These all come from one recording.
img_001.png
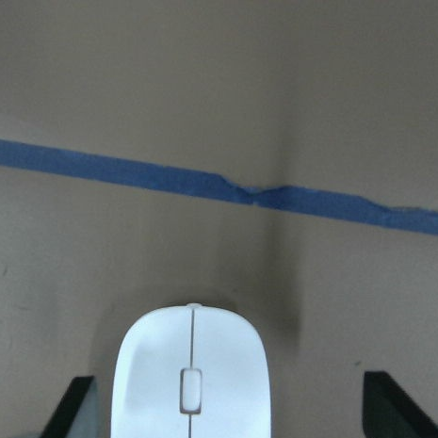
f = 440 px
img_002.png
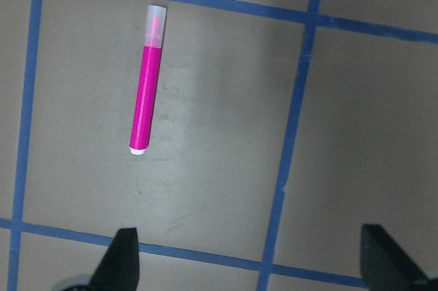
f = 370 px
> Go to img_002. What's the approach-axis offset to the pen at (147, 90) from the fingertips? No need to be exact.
approx. 17 cm
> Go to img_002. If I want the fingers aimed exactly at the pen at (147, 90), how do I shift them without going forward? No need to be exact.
8 cm left, then 5 cm up
